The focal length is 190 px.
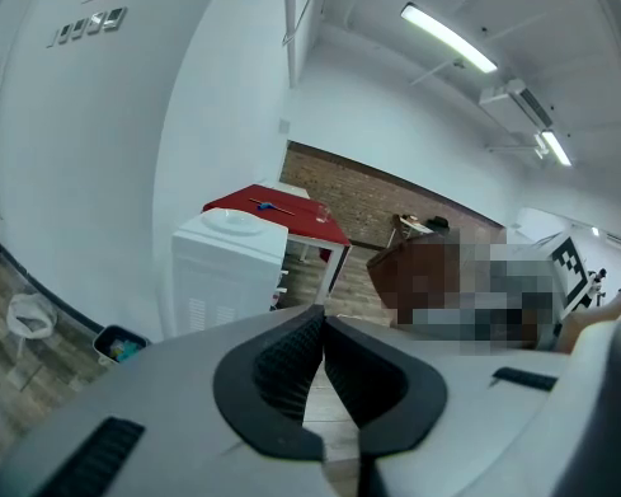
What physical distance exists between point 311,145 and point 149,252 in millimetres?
2634

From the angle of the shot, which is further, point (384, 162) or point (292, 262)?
point (384, 162)

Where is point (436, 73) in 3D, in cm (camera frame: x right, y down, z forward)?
(200.4, -275.9, 194.2)

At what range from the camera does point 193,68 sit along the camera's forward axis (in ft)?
1.27

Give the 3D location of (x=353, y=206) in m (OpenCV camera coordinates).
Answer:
(0.730, -0.705, 3.124)

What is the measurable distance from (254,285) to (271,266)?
69 millimetres

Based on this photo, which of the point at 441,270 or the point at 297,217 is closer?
the point at 441,270

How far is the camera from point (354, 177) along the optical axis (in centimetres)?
291.1

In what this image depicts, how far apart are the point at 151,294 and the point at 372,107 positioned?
331.6 cm

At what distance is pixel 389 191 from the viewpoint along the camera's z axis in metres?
3.04

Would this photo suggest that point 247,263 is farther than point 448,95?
No

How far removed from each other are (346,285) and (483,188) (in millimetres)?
3750

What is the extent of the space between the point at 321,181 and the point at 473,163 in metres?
3.09

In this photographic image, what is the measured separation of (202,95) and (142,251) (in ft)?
1.90

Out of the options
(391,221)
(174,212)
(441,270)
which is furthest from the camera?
(391,221)

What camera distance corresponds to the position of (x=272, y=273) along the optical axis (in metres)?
0.46

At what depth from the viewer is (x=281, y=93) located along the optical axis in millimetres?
1698

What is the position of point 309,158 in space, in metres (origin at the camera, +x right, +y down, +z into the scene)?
(-0.029, -1.388, 2.749)

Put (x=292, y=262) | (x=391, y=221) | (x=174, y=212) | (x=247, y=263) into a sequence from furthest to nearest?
(x=391, y=221)
(x=292, y=262)
(x=174, y=212)
(x=247, y=263)

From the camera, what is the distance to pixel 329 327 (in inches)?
3.96

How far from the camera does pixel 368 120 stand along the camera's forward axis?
246.7cm

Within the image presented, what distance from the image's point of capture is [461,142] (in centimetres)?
265.0

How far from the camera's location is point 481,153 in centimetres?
273.1
